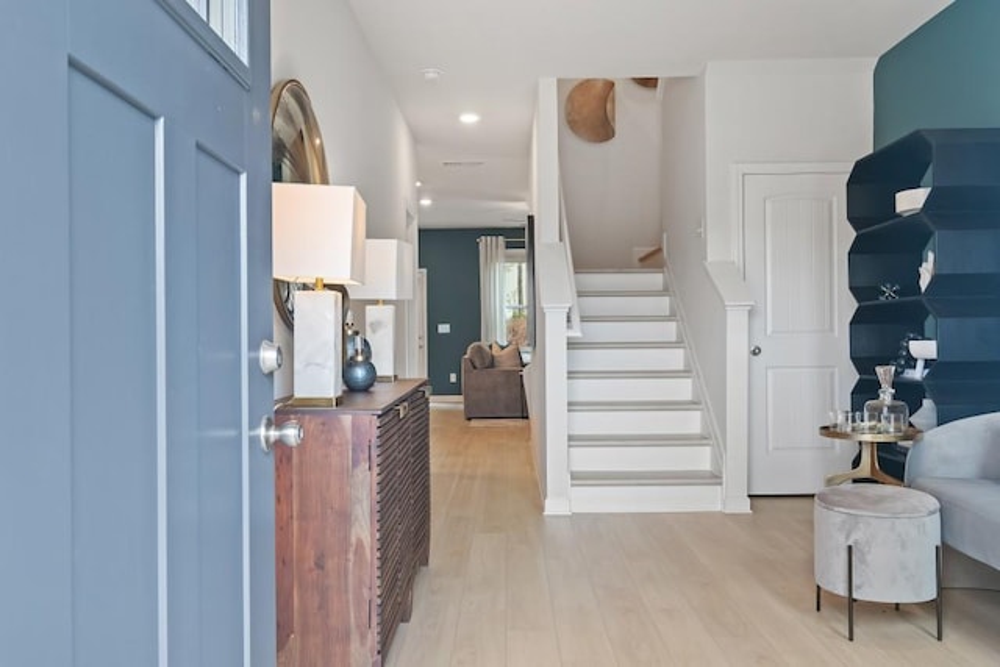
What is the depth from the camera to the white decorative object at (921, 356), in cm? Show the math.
Edges: (920, 339), (920, 379)
Physical span parallel to the image plane ≈ 18.7 cm
Apparent span = 379 - 339 = 40 px
Focal length ≈ 750 px
Distance = focal length * physical span / apparent span = 750 * 18.7 / 40 = 350.6 cm
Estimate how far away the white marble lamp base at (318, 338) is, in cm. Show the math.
Edges: (318, 290), (318, 400)
Physical span parallel to the image plane ≈ 31.5 cm
Apparent span = 400 - 290 = 110 px
Distance = focal length * physical span / apparent span = 750 * 31.5 / 110 = 214.8 cm
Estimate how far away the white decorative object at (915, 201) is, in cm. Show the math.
Edges: (894, 197), (930, 191)
Physical span parallel to the image plane ≈ 16.8 cm
Apparent span = sqrt((930 - 894)^2 + (197 - 191)^2) = 36 px
Distance = focal length * physical span / apparent span = 750 * 16.8 / 36 = 350.0 cm
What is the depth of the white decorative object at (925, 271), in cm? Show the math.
Edges: (925, 250), (924, 292)
Physical span parallel to the image plane ≈ 19.5 cm
Apparent span = sqrt((925 - 924)^2 + (292 - 250)^2) = 42 px
Distance = focal length * physical span / apparent span = 750 * 19.5 / 42 = 348.2 cm
